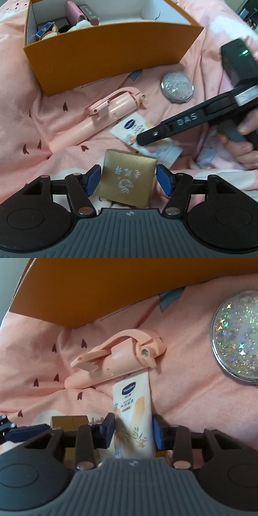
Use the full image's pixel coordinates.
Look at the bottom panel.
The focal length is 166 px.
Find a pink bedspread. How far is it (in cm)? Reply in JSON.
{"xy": [214, 389], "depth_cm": 11.1}
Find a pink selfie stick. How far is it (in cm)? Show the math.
Position in the image: (119, 361)
Edge pixels: (107, 340), (118, 376)
Size in the image = sqrt((118 - 107)^2 + (376 - 340)^2) = 38 px
True size: about 4.0 cm
Depth = focal length * true size / size in the image = 166 * 4.0 / 38 = 17.5 cm
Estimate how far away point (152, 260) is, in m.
0.102
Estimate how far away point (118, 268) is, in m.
0.114
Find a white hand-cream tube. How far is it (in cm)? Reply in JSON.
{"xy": [133, 407], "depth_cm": 14.7}
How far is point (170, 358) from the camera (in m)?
0.138
